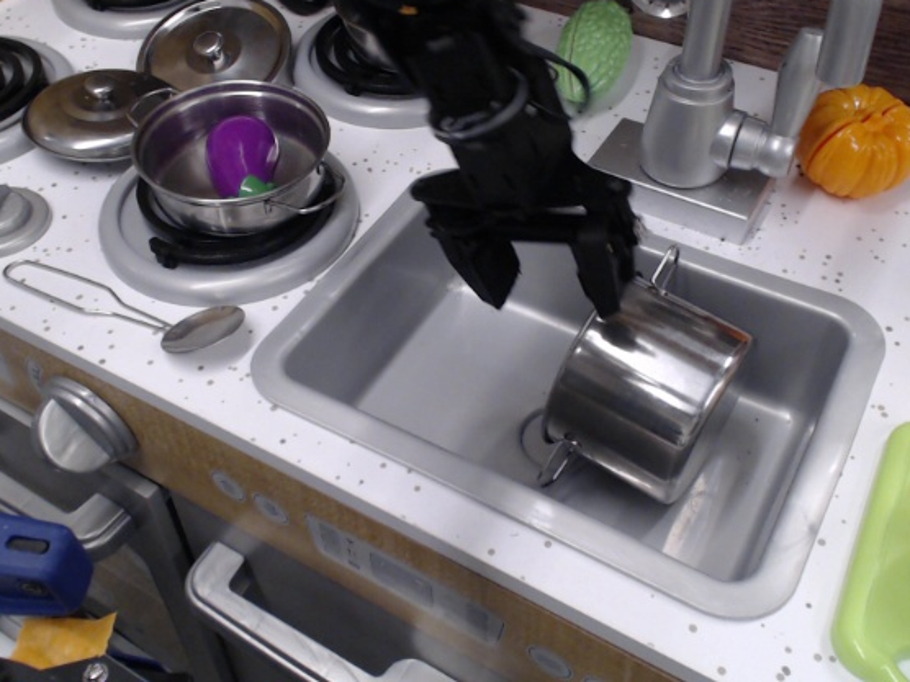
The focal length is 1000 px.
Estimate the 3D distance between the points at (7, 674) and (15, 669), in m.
0.002
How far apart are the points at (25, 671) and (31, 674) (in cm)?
0.2
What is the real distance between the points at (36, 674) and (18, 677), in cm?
0.4
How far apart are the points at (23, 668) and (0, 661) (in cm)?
0.7
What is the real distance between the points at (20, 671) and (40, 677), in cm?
0.6
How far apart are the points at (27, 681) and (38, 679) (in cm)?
0.3
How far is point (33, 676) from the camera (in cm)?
25.6
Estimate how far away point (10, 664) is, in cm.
25.8
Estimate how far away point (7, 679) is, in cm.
25.5
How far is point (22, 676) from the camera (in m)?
0.26
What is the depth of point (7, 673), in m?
0.26
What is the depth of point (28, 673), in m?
0.26
